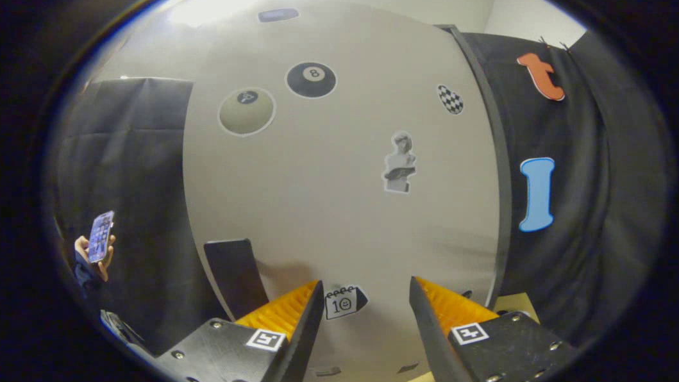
Q: How much distance separates the camera from the point at 297,280, in centimetres? Round it. Return JSON.
A: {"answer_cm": 14}
Q: How much distance separates the camera from the point at 256,158, in centimetres? Round it. Return JSON.
A: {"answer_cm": 13}
Q: How much distance separates the camera from the point at 238,210, in centimetres? Round it. Return JSON.
A: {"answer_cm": 13}
Q: How much distance separates the camera from the point at 254,200, in centimetres? Round it. Return JSON.
A: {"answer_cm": 13}
Q: How much distance separates the camera from the point at 286,306, in centimetres? Round it. Return JSON.
A: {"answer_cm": 10}
Q: How much distance separates the camera from the point at 256,206, in centimetres? Round it. Return JSON.
A: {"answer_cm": 13}
Q: Is distance camera to the point at 201,220 smaller than 10 centimetres? Return JSON.
A: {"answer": false}
